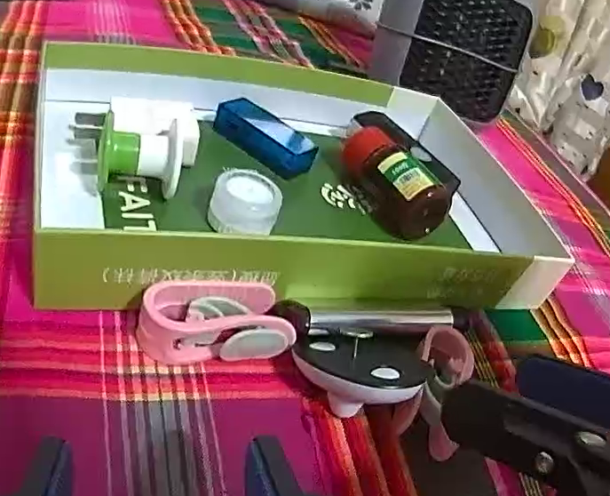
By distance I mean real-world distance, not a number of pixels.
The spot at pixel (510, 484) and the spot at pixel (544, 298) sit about 11.1 cm from each other.
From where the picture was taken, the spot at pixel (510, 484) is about 17.9 cm away.
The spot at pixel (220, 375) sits 16.8 cm from the camera.
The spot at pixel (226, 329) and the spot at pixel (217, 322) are 0.4 cm apart.
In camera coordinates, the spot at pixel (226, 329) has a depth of 16.4 cm.
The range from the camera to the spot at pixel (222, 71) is 27.8 cm.
